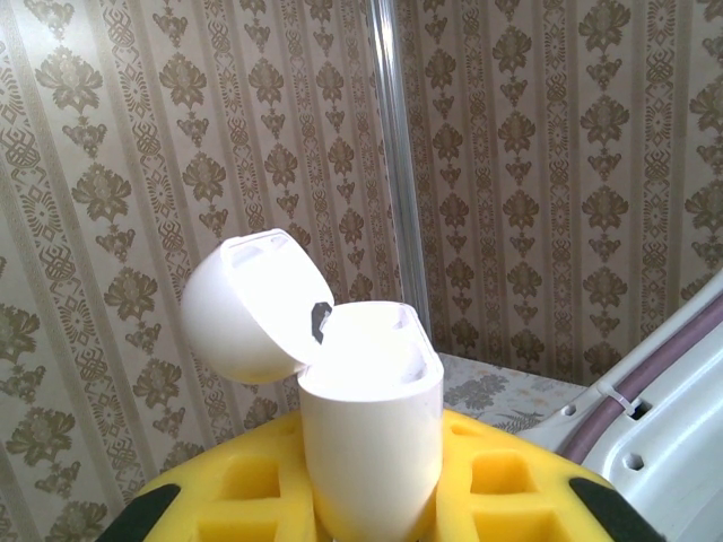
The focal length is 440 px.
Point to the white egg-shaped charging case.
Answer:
(367, 384)

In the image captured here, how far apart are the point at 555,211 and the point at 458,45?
0.35 meters

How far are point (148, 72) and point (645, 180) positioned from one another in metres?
0.73

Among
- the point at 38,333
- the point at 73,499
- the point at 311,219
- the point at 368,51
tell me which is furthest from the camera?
the point at 368,51

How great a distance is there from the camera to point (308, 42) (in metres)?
0.77

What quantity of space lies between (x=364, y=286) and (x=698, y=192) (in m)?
0.58

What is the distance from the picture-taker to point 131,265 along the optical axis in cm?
59.1

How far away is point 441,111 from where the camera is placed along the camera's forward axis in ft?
2.80

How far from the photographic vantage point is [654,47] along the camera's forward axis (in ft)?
1.98

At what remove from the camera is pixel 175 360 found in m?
0.64

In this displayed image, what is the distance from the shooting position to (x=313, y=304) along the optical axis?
0.08 m

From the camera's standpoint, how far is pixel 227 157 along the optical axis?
2.226 feet

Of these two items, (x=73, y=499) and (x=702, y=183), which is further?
(x=702, y=183)

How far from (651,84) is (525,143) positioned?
0.643 ft

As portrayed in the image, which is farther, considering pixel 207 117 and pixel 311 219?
pixel 311 219

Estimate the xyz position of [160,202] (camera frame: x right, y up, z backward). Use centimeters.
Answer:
(-28.6, 9.7, -61.2)

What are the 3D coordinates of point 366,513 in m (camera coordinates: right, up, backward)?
(0.000, -0.034, -0.062)

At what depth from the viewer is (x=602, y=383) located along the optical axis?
179 millimetres
